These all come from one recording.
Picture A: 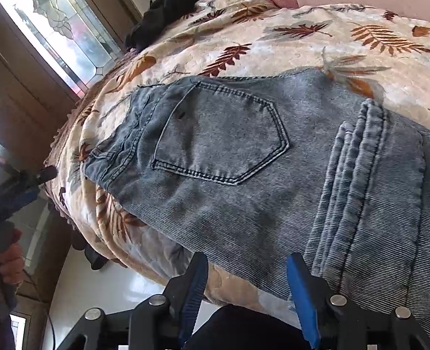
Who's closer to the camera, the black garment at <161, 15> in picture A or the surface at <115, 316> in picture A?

Closer: the surface at <115, 316> in picture A

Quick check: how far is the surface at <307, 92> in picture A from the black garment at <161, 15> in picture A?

Roughly 0.745m in a straight line.

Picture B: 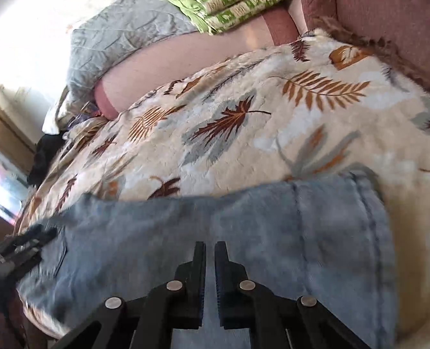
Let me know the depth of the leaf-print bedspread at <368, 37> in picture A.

About 0.285m from the camera.

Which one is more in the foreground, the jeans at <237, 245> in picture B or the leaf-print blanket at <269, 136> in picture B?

The jeans sits closer.

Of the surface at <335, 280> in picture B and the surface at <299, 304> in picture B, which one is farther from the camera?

That would be the surface at <335, 280> in picture B.

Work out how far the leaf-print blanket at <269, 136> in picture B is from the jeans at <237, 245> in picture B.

About 0.148m apart.

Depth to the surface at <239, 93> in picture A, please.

Roughly 0.234m from the viewpoint.

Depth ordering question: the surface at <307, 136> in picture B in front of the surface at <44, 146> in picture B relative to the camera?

Yes

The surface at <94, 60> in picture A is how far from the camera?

Somewhere near 0.962m.

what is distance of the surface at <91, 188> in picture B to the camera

Somewhere near 0.375m.

